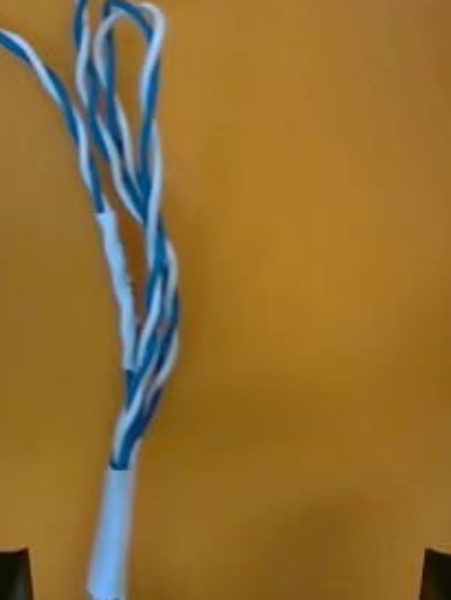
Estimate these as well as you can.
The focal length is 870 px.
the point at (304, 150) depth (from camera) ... 4.8 inches
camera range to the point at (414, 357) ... 5.1 inches
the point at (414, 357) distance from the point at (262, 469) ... 1.1 inches
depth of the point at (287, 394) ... 5.2 inches
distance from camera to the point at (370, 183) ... 4.8 inches
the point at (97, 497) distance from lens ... 5.4 inches
